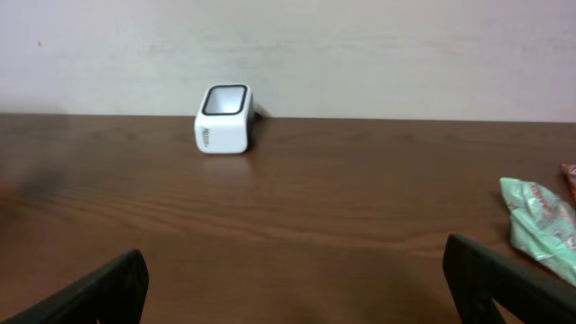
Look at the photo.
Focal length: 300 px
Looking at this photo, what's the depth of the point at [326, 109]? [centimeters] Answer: roughly 59.0 cm
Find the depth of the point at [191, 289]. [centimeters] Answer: roughly 28.2 cm
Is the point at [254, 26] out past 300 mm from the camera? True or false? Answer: true
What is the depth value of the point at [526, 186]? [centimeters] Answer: roughly 31.4 cm
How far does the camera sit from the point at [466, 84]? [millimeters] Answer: roughly 521 mm
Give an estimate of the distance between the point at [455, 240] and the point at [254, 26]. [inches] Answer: roughly 20.9 in
